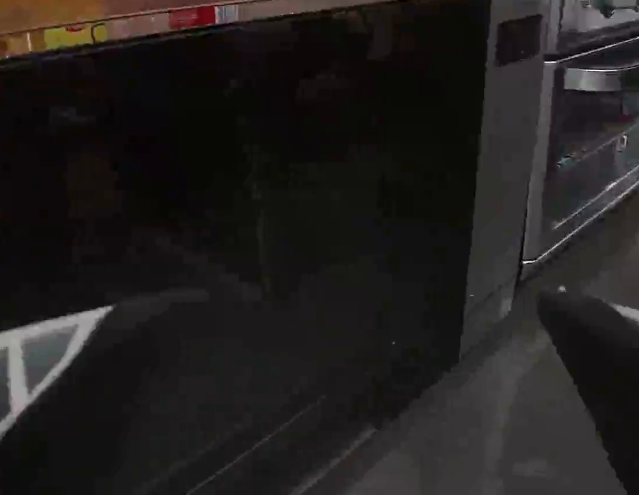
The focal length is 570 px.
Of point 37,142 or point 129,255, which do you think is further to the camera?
point 129,255

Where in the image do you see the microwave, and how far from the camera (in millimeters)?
(80, 204), 190 millimeters

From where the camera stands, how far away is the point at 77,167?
0.184 metres

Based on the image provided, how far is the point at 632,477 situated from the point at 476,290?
14.03 inches

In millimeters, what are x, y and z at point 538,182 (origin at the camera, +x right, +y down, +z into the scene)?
(183, -50, 453)

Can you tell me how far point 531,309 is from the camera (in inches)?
20.91

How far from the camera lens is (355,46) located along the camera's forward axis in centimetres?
24.7

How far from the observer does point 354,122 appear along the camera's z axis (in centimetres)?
26.7

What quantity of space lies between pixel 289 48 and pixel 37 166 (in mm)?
105

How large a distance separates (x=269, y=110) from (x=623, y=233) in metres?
0.569

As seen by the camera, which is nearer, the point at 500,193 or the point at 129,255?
the point at 129,255

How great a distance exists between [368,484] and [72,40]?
0.326m

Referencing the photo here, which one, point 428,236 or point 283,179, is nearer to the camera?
point 283,179

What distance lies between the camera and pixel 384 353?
1.222 ft

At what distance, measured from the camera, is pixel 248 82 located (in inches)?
8.50

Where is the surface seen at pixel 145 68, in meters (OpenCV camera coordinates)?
(-0.059, -0.059, 0.186)

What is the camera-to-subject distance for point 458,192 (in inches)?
14.22

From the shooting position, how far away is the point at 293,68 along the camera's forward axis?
228 mm
